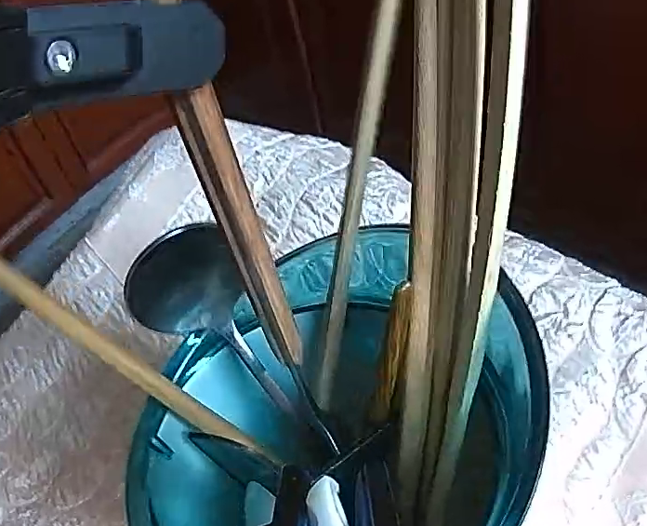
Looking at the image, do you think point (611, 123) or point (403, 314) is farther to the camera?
point (611, 123)

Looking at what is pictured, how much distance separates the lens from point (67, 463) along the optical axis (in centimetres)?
28.5

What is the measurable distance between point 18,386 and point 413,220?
0.298 metres

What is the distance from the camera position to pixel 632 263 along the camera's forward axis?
0.881 m

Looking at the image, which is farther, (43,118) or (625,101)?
(43,118)

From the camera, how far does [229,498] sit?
0.589 ft

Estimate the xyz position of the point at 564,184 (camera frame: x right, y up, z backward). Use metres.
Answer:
(0.395, 0.137, -0.884)

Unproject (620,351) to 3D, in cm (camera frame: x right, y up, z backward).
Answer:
(12.9, -3.5, -22.3)

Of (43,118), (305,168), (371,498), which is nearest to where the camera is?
(371,498)

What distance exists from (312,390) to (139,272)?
7.3cm

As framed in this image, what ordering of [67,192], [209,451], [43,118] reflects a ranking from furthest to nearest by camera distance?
[67,192] → [43,118] → [209,451]

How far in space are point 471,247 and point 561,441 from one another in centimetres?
13.5

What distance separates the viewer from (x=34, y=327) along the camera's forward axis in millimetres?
353

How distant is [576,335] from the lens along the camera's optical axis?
9.25 inches

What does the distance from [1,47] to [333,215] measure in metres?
0.251

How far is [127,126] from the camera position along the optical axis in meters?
1.290

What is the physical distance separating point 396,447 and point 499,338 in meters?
0.050

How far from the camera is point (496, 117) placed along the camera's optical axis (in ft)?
0.428

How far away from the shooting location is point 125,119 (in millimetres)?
1279

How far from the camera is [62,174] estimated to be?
3.948 ft

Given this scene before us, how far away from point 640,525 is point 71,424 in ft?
0.996

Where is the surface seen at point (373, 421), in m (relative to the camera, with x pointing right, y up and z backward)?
(0.016, -0.051, -0.181)

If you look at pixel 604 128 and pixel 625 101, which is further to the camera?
pixel 604 128
